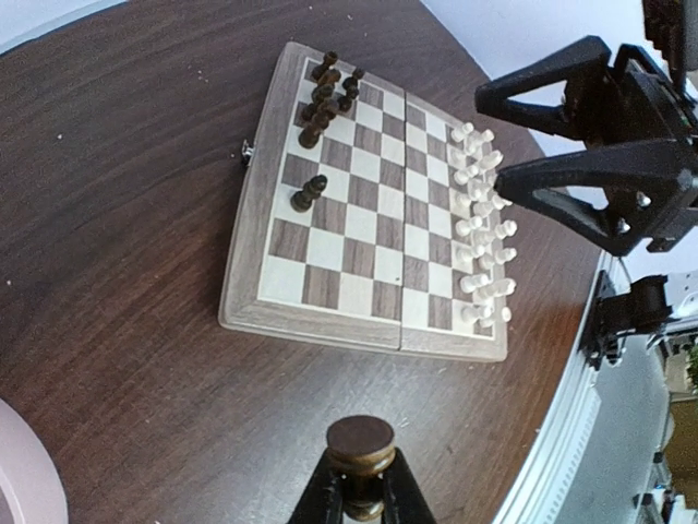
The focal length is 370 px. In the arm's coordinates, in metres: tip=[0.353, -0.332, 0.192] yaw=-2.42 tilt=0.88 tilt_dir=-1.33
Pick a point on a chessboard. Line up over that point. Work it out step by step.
Chessboard: pixel (390, 266)
Spot straight below the gripper: (240, 414)
Gap right in the picture ≈ 0.113 m
Gap up in the picture ≈ 0.124 m
Picture right, in the arm's axes = (cos(yaw), sin(yaw)) = (cos(-2.42), sin(-2.42)) = (-0.751, -0.661)
Picture up, in the arm's axes = (-sin(yaw), cos(yaw)) = (0.661, -0.751)
Move = gap right × picture right + gap up × picture up = 0.113 × (-0.751, -0.661) + 0.124 × (0.661, -0.751) = (-0.003, -0.168) m
Target = tip + move = (0.353, -0.332) + (-0.003, -0.168) = (0.350, -0.500) m
Distance to move = √((-0.003)² + (-0.168)²) = 0.168 m
Lined up already (within 0.02 m)? 0.168 ≥ 0.02, so no
